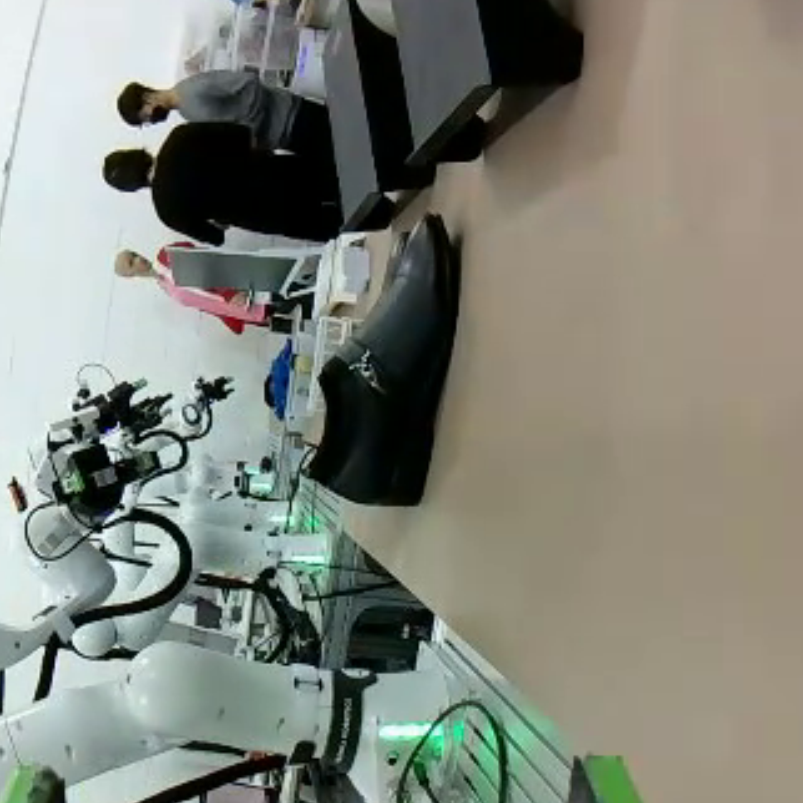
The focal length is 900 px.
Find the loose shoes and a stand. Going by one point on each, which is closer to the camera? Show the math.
Loose shoes: pixel (385, 377), depth ≈ 77.5 cm
Stand: pixel (472, 21), depth ≈ 51.1 cm
Comparison: 51.1 < 77.5
Answer: stand
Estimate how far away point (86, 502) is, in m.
1.246
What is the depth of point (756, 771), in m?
0.283
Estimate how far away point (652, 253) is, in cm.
40.8
